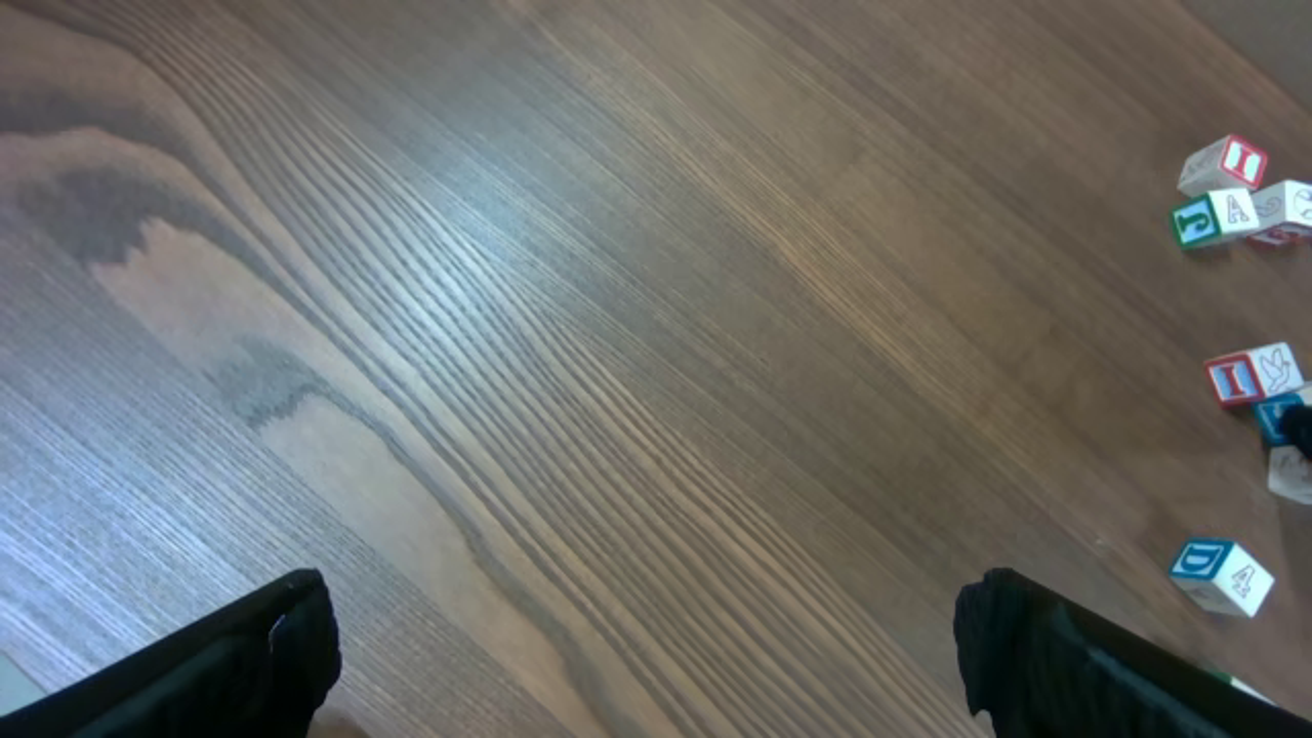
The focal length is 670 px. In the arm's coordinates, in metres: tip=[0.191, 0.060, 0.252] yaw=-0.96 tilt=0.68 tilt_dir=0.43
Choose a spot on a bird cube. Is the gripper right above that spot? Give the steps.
Bird cube: at (1218, 575)
Where the gripper would land: (582, 539)
Offset right in the image ≈ 0.354 m
Offset up in the image ≈ -0.019 m
Image right, in the arm's axes = (cos(yaw), sin(yaw)) = (cos(-0.96), sin(-0.96)) = (0.574, -0.819)
Image up, in the arm's axes = (-sin(yaw), cos(yaw)) = (0.819, 0.574)
Move = offset right · image right + offset up · image up = 0.354 · (0.574, -0.819) + (-0.019) · (0.819, 0.574) = (0.188, -0.301) m
Goal = tip + move = (0.191, 0.060) + (0.188, -0.301) = (0.379, -0.241) m
Length of the move = √(0.188² + (-0.301)²) = 0.355 m
Lined up (within 0.02 m)? 0.355 ≥ 0.02, so no
